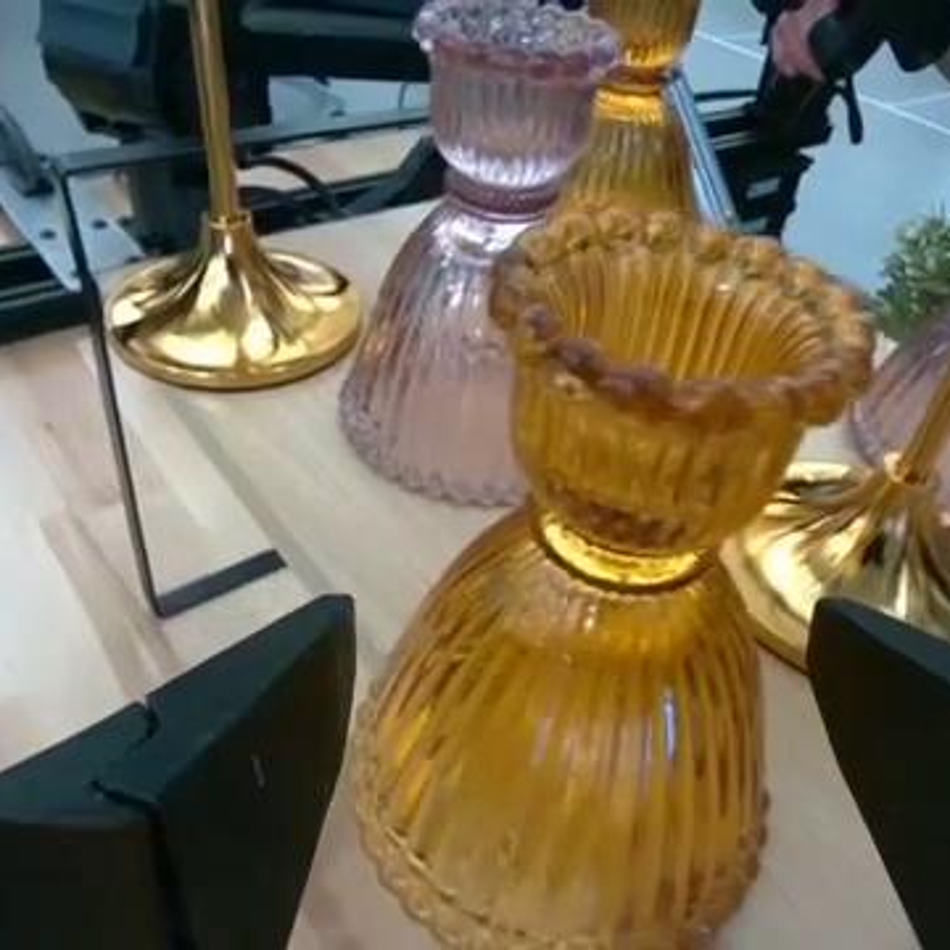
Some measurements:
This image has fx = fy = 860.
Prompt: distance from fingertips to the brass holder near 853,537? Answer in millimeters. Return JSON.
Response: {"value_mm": 83}

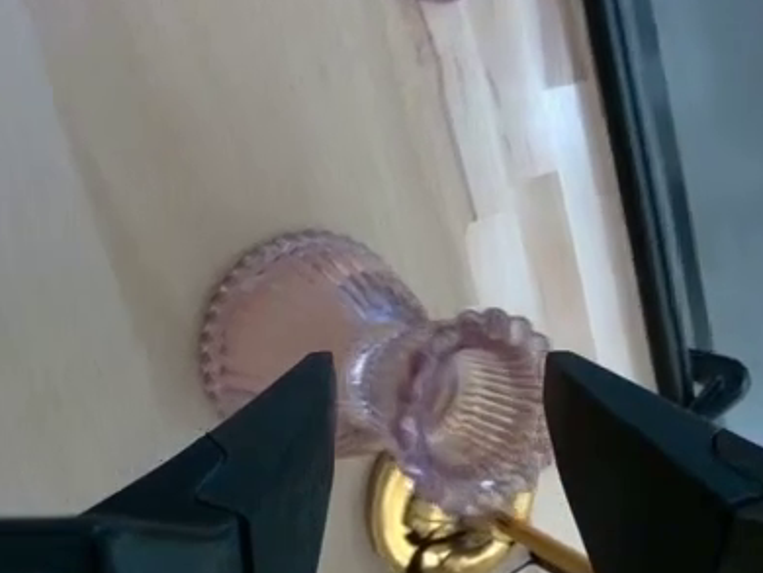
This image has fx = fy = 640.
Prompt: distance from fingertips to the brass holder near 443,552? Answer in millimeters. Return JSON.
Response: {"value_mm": 124}

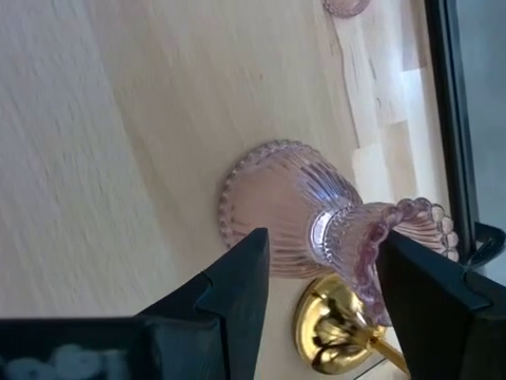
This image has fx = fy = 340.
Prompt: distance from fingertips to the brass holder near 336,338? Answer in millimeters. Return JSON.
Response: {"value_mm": 100}

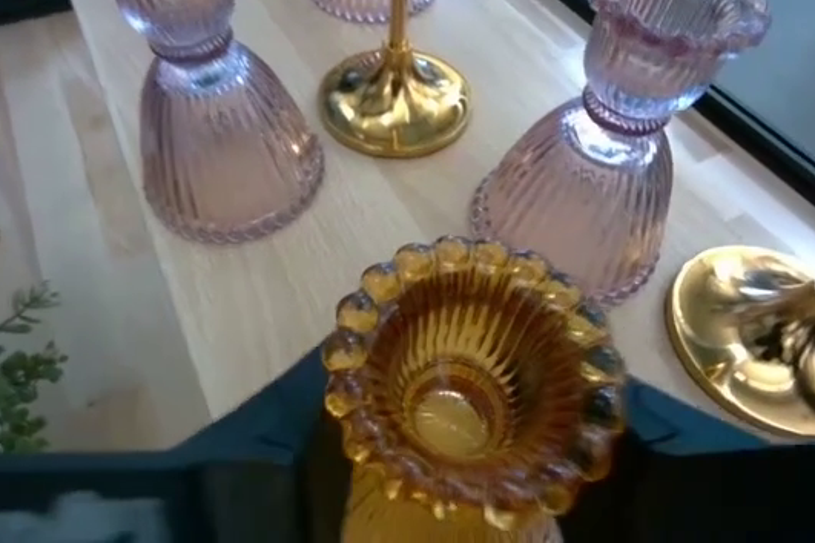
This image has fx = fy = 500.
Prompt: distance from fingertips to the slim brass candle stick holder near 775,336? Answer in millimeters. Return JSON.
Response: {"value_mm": 109}

